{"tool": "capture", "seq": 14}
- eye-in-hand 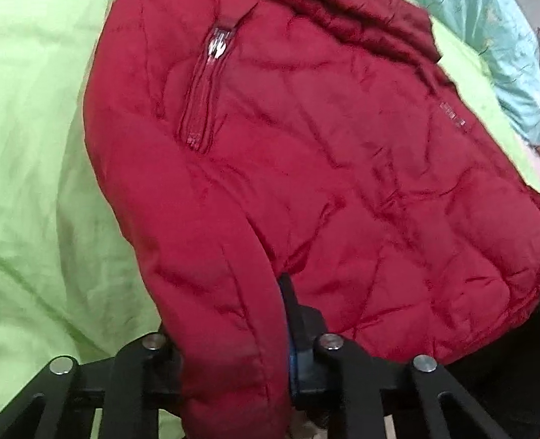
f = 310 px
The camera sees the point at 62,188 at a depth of 5.4 inches.
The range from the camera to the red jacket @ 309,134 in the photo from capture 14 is 7.8 inches.
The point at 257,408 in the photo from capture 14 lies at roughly 3.1 inches from the camera.
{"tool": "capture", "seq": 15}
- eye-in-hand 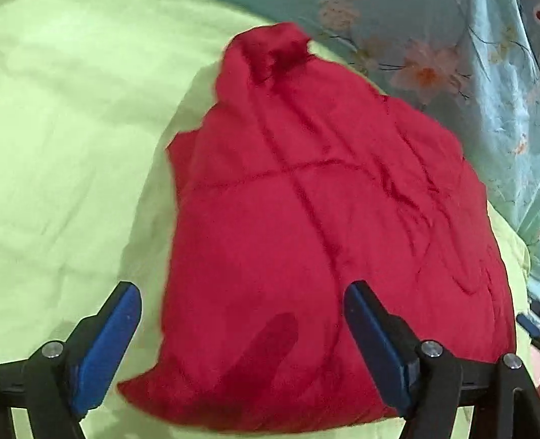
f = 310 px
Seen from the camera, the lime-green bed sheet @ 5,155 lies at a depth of 5.7 inches.
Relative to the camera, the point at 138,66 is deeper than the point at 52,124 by 1.9 inches.
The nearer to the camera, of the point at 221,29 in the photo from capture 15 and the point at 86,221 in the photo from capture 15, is the point at 86,221 in the photo from capture 15.
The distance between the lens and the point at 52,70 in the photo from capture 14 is 5.9 inches.
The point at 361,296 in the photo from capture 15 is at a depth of 4.3 inches.
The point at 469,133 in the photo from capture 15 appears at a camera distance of 17.3 inches.
